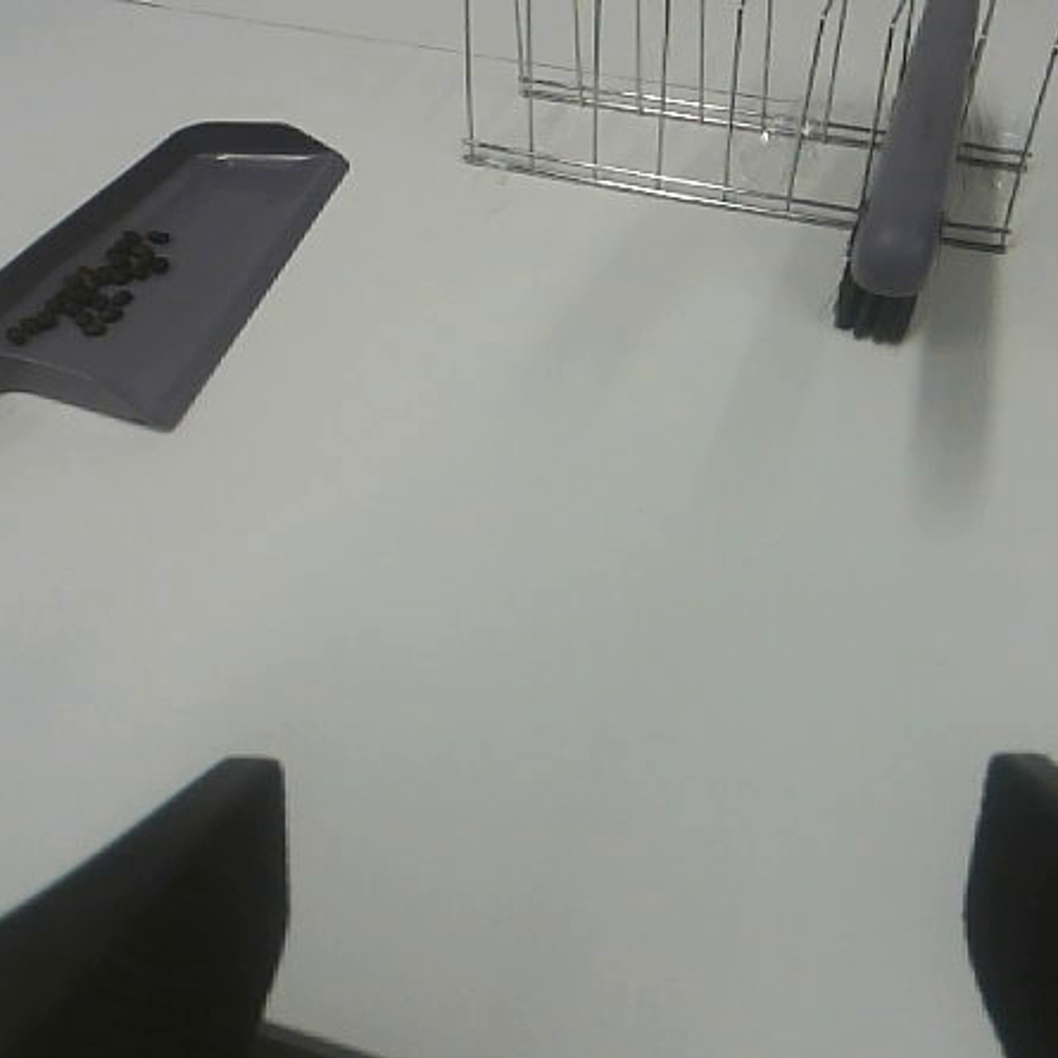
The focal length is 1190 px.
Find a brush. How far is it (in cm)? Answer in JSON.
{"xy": [914, 155], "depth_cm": 47.0}
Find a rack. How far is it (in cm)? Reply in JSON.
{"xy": [700, 108], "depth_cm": 70.1}
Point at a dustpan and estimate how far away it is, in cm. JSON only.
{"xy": [131, 272], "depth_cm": 57.8}
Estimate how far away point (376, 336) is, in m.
0.556
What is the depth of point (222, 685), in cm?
42.7
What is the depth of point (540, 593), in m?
0.457
